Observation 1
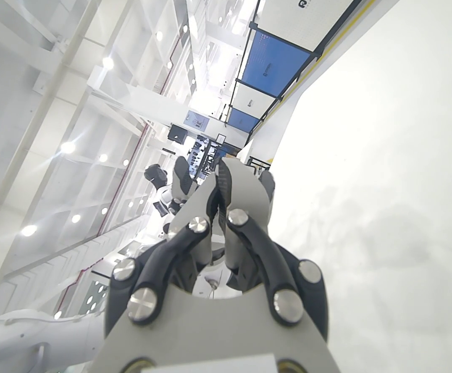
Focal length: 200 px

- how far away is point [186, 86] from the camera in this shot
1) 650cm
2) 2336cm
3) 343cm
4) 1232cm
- 1
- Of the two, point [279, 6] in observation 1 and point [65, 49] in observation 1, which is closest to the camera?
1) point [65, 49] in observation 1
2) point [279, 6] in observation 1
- 2
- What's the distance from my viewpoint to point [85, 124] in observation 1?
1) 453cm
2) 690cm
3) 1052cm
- 1
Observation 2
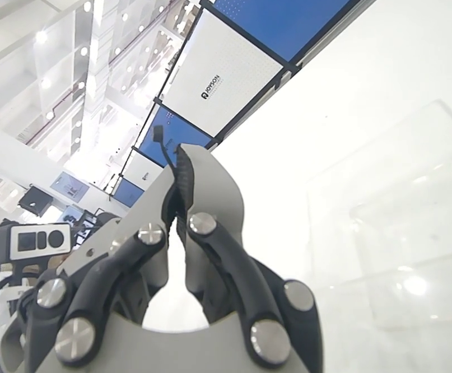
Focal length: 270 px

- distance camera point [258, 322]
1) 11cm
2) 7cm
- 2
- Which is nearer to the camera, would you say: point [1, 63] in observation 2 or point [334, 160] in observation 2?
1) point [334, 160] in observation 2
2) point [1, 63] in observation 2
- 1
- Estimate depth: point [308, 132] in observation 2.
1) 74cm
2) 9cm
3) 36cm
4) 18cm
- 3
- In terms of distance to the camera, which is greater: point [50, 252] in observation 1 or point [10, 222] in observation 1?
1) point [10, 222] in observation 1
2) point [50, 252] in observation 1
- 2
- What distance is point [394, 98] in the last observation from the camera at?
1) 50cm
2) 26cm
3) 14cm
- 2
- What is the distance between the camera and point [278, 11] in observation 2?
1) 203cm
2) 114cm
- 1
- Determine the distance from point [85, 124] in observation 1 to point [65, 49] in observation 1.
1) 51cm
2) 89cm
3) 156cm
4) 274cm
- 3
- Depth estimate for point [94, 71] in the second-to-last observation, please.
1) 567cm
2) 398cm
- 2
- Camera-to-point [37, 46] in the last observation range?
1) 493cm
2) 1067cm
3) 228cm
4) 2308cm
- 1
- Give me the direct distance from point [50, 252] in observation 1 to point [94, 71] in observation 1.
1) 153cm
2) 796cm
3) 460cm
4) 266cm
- 3
